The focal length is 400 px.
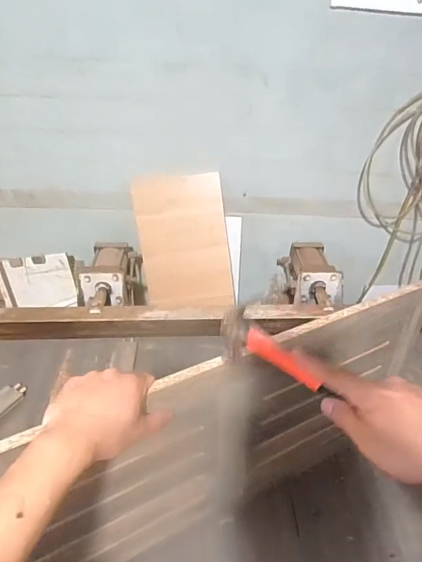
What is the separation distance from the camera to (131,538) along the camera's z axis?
596mm

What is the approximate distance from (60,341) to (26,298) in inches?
20.58

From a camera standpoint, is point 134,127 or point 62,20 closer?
point 62,20

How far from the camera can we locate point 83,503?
1.697 ft

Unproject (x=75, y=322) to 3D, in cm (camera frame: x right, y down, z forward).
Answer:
(-36.2, 11.1, 107.4)

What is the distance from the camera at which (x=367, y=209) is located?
140.0cm

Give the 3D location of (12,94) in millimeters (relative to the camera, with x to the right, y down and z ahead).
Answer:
(-618, -583, 1276)

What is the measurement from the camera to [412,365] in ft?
3.22

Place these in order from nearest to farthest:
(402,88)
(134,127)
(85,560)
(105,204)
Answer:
1. (85,560)
2. (402,88)
3. (134,127)
4. (105,204)

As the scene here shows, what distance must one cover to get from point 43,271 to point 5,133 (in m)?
0.47

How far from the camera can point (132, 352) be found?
101.8 centimetres

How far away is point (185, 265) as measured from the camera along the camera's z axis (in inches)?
56.07

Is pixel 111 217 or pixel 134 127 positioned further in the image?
pixel 111 217

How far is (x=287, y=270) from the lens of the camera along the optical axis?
146.6cm

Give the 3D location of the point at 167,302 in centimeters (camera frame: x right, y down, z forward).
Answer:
(-15.6, 7.7, 143.8)

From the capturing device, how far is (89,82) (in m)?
1.28

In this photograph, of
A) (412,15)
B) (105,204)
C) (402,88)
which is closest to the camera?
(412,15)

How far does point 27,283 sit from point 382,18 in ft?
4.53

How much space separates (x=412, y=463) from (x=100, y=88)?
1352 mm

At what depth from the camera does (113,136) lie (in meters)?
1.38

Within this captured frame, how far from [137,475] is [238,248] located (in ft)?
3.34

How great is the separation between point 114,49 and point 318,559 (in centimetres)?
138.0

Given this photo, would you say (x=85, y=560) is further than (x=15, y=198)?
No
